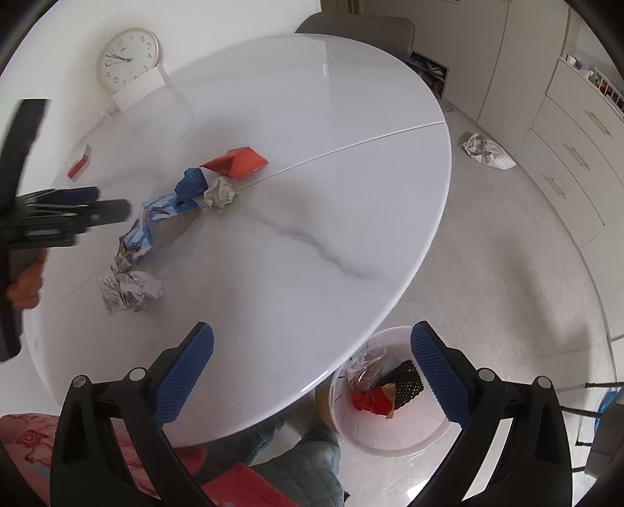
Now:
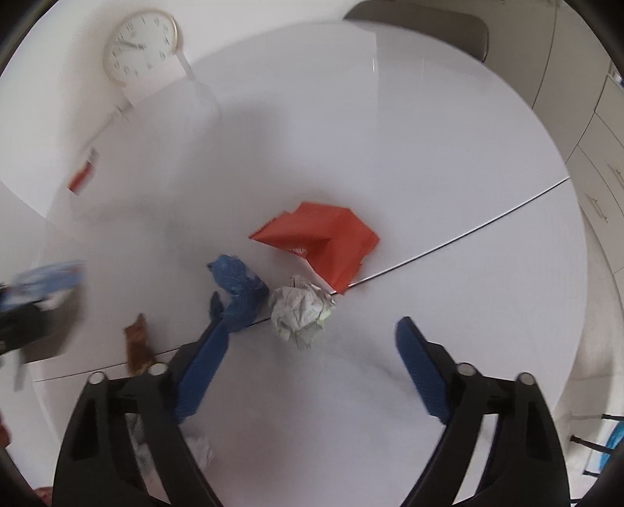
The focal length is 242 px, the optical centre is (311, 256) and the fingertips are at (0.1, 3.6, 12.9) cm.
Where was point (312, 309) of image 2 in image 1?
[224, 188]
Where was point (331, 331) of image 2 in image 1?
[236, 204]
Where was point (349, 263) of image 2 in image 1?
[244, 168]
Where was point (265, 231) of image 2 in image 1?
[205, 161]
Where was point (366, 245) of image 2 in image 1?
[257, 163]
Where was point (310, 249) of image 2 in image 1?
[227, 166]
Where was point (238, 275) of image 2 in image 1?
[192, 179]
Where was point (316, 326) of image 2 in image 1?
[227, 199]
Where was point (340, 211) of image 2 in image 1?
[243, 147]
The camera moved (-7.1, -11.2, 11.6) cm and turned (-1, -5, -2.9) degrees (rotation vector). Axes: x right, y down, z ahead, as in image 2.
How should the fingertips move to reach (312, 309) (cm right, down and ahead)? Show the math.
In image 1: (224, 188)
Lens distortion: too large to triangulate
Estimated depth ≈ 13.8 cm
Right of the camera = (x - centre x) · depth / focal length = (312 - 311) · 13.8 / 242 = 0.1 cm
Down from the camera = (y - centre y) · depth / focal length = (309 - 256) · 13.8 / 242 = 3.0 cm
Offset = (right, down, depth) - fingertips = (0.1, 3.0, 13.8) - (0.1, 3.6, 12.9) = (0.0, -0.6, 0.9) cm
Between the fingers? maybe
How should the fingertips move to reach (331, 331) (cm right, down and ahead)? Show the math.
In image 1: (236, 204)
Lens distortion: small
Corrected for the turn = (236, 204) rotated by (1, 5, 2.9) degrees = (261, 198)
Parallax in y = 198 - 331 = -133 px
Pixels from centre = 198 - 256 = -58 px
Depth = (focal length · move down - pixels from centre · move ahead) / parallax = (242 · (-11.2) - (-58) · 11.6) / (-133) = (-2710.4 - (-672.8)) / (-133) = -2037.6 / (-133) = 15.3 cm
Right of the camera ≈ 1.3 cm
Down from the camera ≈ 4.9 cm
Offset = (right, down, depth) - fingertips = (1.3, 4.9, 15.3) - (0.1, 3.6, 12.9) = (1.2, 1.3, 2.4) cm
Between the fingers? no
